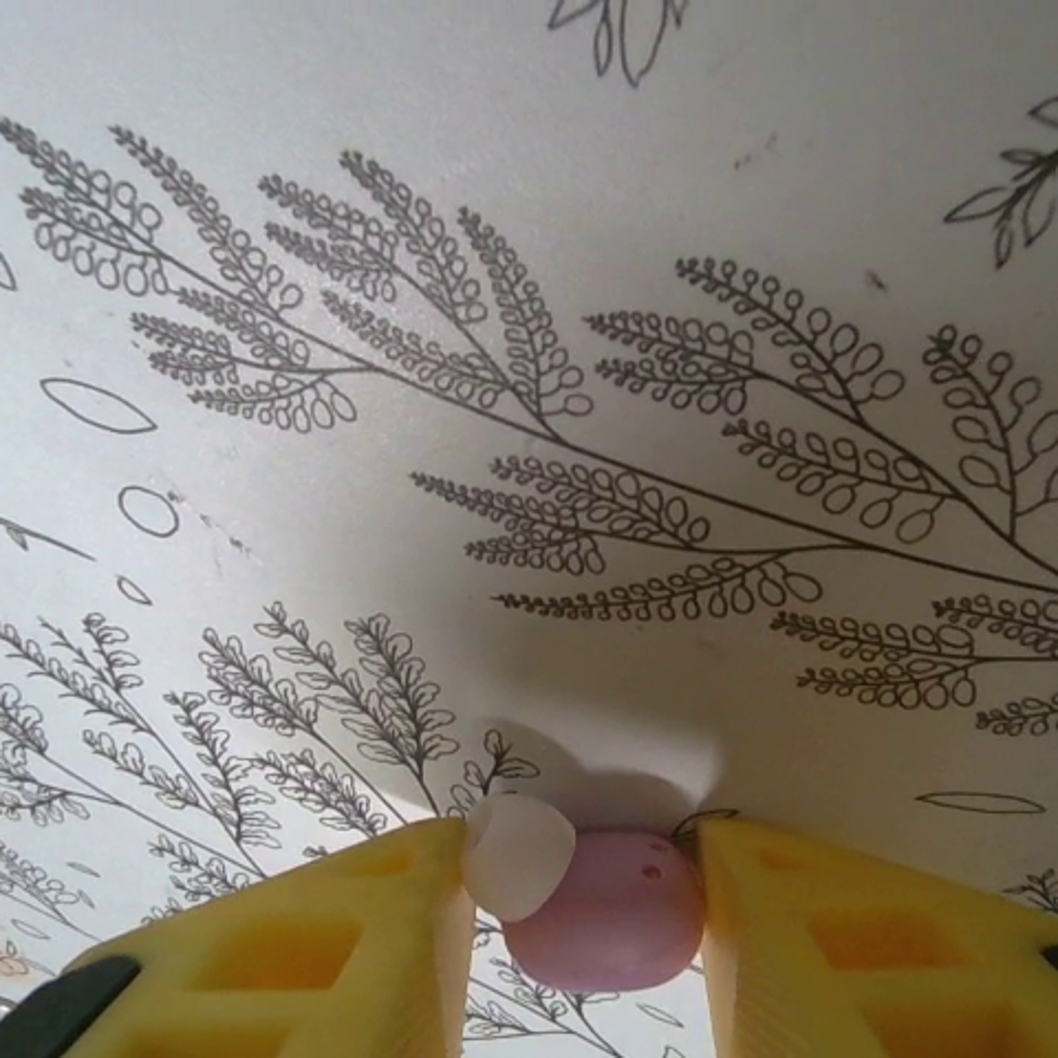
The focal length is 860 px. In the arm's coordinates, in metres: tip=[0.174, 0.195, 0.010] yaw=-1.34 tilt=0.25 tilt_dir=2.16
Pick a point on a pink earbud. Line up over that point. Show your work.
Pink earbud: at (613, 904)
Going straight down, the gripper lands at: (586, 856)
Gap right in the picture: about 0.004 m
Gap up in the picture: about 0.001 m
Picture right, in the arm's axes = (cos(yaw), sin(yaw)) = (cos(-1.34), sin(-1.34)) = (0.229, -0.973)
Picture up, in the arm's axes = (-sin(yaw), cos(yaw)) = (0.973, 0.229)
Move = gap right * picture right + gap up * picture up = 0.004 * (0.229, -0.973) + 0.001 * (0.973, 0.229) = (0.002, -0.004) m
Goal = tip + move = (0.174, 0.195) + (0.002, -0.004) = (0.176, 0.191) m
Length of the move = sqrt(0.002^2 + (-0.004)^2) = 0.004 m
Already lined up (within 0.02 m)? 0.004 < 0.02, so yes
